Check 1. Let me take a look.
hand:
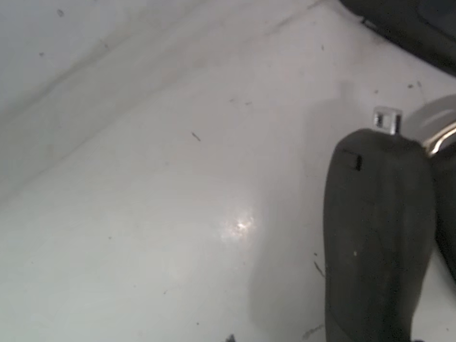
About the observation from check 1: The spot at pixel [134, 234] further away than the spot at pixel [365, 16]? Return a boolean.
True
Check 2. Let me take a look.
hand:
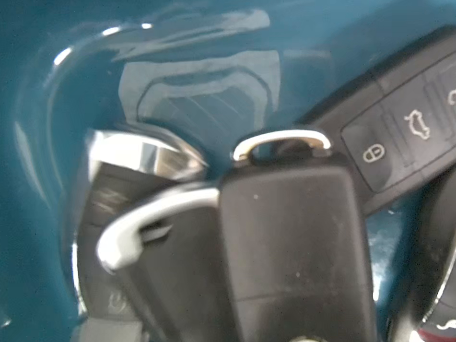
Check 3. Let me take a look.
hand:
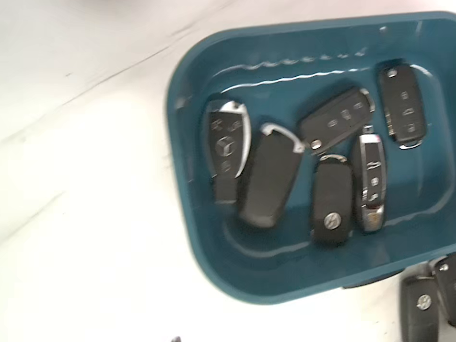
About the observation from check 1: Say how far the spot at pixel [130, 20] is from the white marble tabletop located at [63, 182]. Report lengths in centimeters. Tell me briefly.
roughly 5.1 centimeters
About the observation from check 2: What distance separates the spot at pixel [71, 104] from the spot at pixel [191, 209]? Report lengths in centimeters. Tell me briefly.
About 4.6 centimeters.
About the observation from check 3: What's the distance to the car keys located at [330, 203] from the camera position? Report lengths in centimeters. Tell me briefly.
Looks like 24.8 centimeters.
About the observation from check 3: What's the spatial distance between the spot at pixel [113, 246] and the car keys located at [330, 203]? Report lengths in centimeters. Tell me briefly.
About 16.5 centimeters, straight-line.
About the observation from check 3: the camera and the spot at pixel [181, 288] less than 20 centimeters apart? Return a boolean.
False
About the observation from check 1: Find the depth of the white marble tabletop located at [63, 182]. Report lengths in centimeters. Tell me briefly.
Roughly 11.5 centimeters.
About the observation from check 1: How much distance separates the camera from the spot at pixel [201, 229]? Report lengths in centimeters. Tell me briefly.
10.8 centimeters, roughly.
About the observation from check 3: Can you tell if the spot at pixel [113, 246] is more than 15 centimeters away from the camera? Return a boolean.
True
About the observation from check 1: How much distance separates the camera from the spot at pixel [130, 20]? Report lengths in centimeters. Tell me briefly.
The depth is 9.7 centimeters.
